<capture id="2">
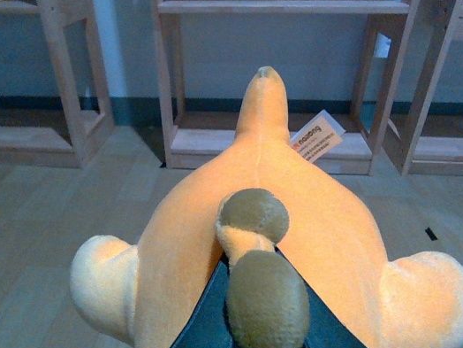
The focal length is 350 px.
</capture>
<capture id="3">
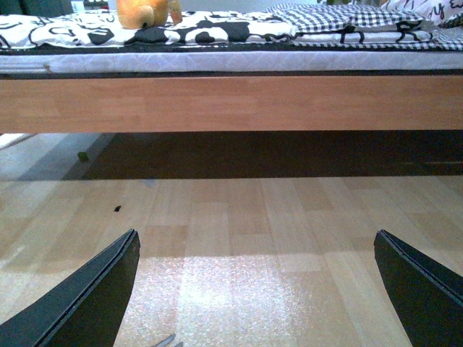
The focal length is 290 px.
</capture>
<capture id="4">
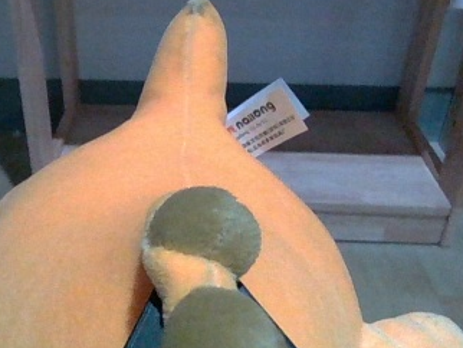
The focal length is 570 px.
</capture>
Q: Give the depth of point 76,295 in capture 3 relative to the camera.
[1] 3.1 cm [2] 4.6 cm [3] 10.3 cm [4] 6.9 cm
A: 4
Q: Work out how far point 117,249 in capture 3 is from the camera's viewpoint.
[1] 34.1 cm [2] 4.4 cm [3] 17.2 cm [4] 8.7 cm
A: 4
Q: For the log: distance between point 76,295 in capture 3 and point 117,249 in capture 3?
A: 1.9 cm
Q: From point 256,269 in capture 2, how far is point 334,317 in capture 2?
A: 1.7 cm
